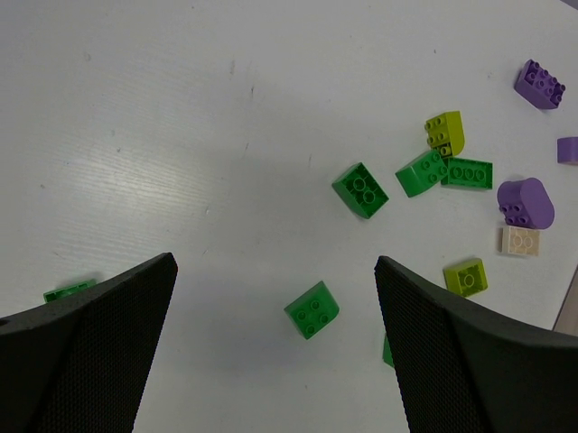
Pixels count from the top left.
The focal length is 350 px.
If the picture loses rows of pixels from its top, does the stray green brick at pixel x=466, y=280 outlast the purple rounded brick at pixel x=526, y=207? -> Yes
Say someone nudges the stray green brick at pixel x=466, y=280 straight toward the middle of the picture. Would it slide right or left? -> Left
